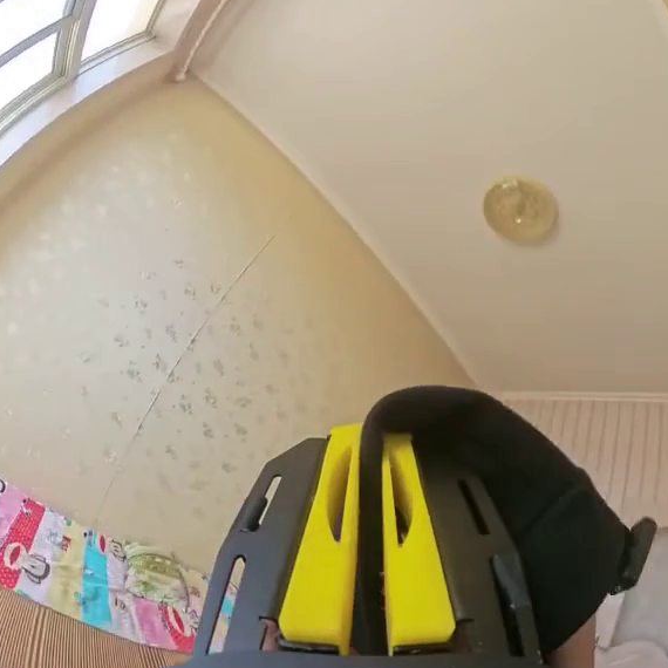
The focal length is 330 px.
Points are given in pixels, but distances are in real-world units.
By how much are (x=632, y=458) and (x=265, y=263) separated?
3.43 m

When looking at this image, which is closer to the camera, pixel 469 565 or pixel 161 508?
pixel 469 565

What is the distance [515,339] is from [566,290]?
750 millimetres

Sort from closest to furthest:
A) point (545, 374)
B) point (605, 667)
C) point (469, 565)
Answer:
point (469, 565) < point (605, 667) < point (545, 374)

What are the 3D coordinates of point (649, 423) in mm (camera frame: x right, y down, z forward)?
(2895, 595, 2078)

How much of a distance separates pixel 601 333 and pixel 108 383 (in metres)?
3.54

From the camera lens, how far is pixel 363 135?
7.251 feet

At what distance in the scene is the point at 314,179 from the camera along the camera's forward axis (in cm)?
266.5

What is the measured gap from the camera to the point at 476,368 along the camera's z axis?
3367 millimetres

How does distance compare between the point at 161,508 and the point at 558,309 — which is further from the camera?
the point at 558,309

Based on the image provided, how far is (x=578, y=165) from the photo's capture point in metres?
1.59

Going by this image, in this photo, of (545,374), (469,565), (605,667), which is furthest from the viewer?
(545,374)

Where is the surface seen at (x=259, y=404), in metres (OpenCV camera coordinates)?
(-0.501, 0.451, 2.150)

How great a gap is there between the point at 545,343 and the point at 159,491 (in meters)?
3.24

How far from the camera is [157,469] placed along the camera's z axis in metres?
1.68

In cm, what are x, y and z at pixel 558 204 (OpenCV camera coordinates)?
(139.5, -95.0, 183.0)

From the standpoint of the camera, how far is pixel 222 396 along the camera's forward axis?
6.621 feet

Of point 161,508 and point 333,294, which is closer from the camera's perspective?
point 161,508

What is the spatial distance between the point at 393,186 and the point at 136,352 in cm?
204.4

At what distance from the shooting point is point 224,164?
2.29 metres

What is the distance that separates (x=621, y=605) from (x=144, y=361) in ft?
12.19

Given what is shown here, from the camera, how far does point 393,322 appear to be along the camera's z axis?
294.2 cm

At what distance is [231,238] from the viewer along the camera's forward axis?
7.347 feet
